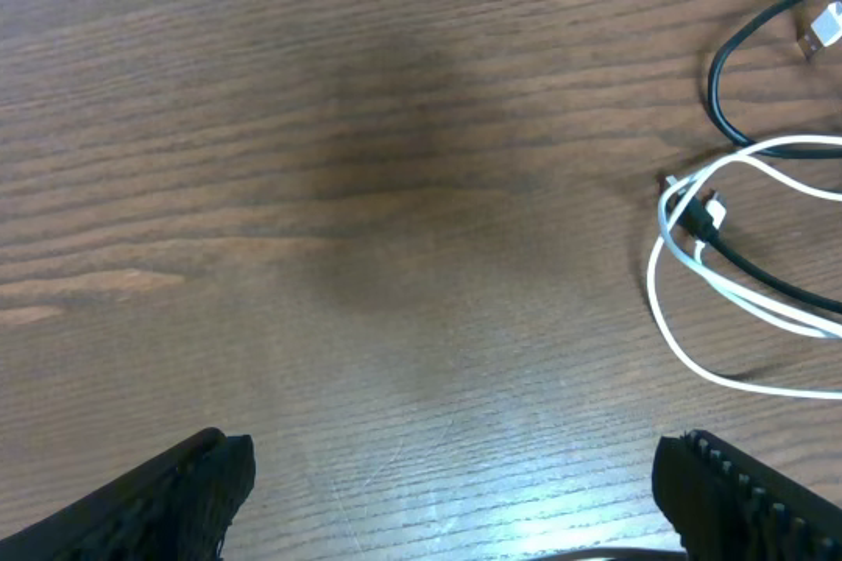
EE-frame delta to the plug at (x=834, y=22): Right: 18.1 centimeters, up: 7.8 centimeters, forward: 19.9 centimeters.
